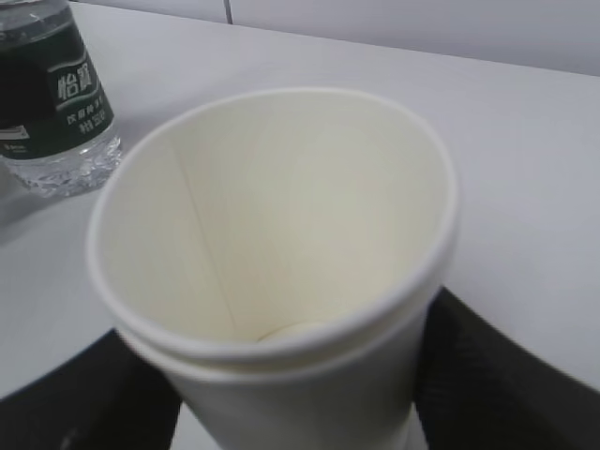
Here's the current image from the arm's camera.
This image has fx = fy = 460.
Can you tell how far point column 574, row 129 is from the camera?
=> Somewhere near 10.0 in.
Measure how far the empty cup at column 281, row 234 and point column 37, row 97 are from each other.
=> It's about 6.0 in.
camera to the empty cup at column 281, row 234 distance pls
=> It's 5.3 in away.
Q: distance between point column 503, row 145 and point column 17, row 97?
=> About 9.5 in.
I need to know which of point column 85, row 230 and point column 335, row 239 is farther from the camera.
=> My answer is point column 85, row 230.
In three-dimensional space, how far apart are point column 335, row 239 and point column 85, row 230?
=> Approximately 6.0 in.
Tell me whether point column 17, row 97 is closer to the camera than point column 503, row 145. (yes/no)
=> Yes
